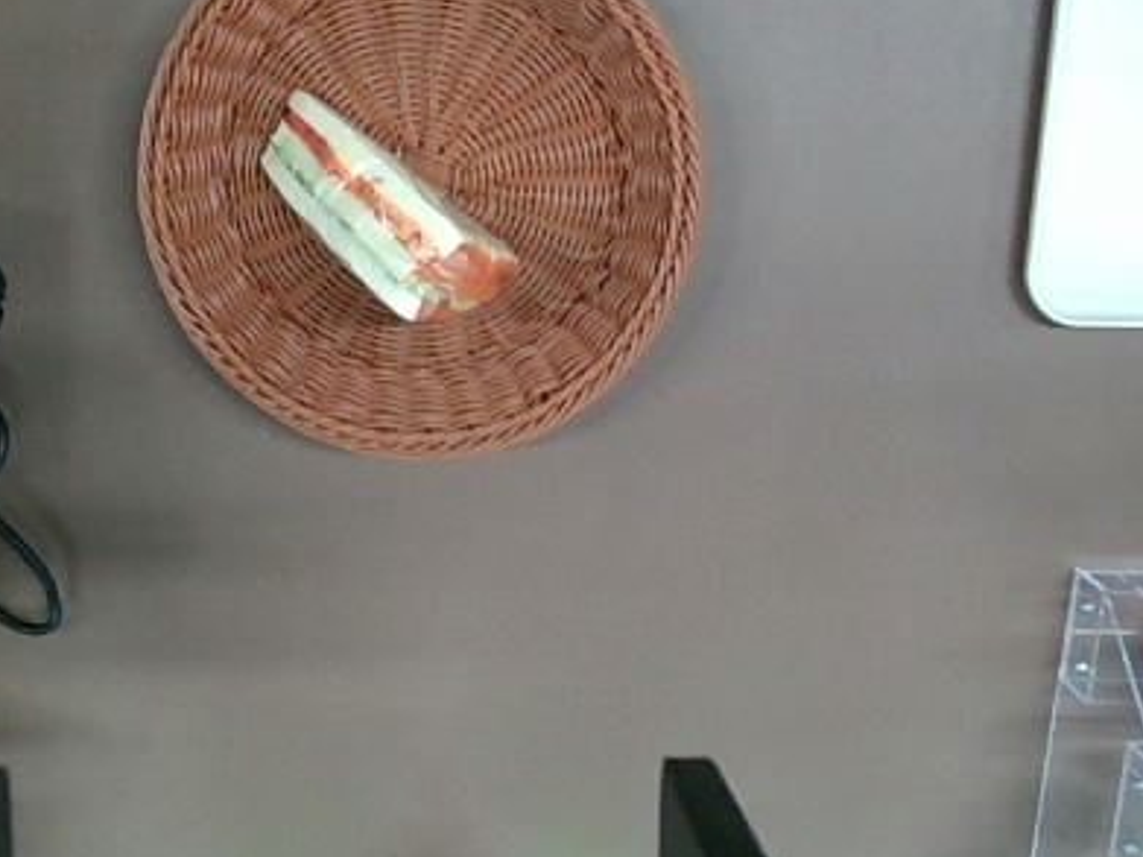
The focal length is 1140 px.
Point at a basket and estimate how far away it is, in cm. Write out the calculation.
Pixel: (442, 16)
Opposite edges: (138, 172), (700, 172)
Apparent size = 700 - 138 = 562 px
Physical size: about 29.0 cm
Depth = focal length * physical size / apparent size = 1140 * 29.0 / 562 = 58.8 cm
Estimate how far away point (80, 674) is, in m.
0.702
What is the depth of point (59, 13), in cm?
62.0
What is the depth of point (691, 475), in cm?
68.5
